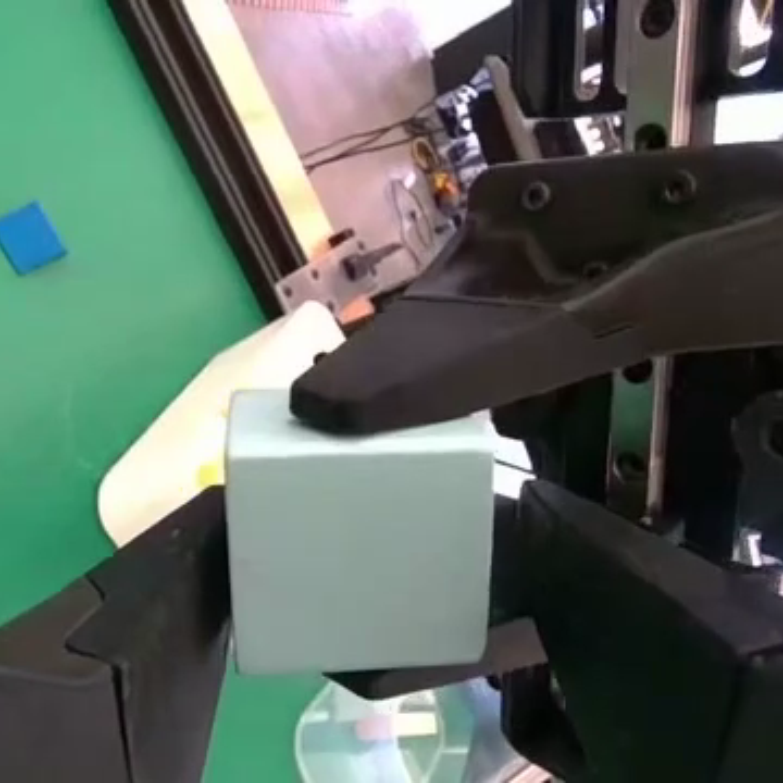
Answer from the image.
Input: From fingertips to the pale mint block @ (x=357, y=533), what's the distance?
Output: 1.0 inches
